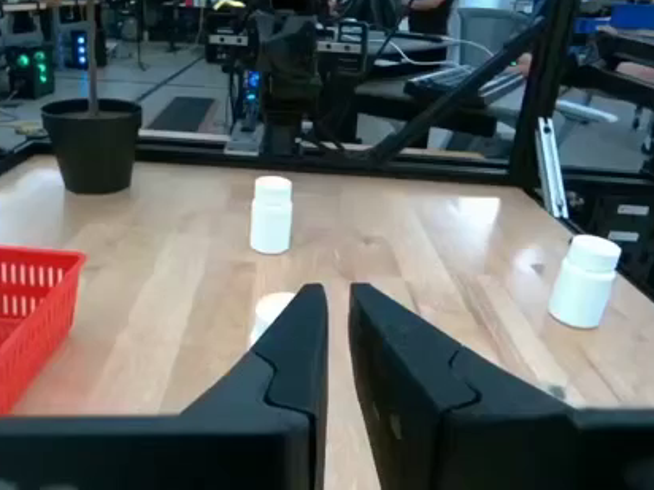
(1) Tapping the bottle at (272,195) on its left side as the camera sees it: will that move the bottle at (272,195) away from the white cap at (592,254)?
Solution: no
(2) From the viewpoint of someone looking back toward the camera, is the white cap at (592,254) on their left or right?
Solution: left
